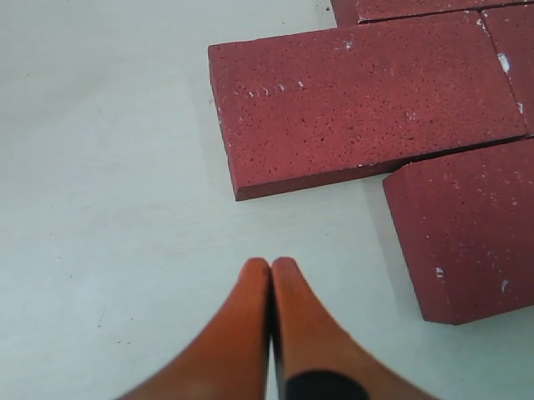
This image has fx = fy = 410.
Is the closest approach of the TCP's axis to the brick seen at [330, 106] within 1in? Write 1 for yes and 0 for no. 0
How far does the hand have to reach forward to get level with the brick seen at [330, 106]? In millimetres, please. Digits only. 219
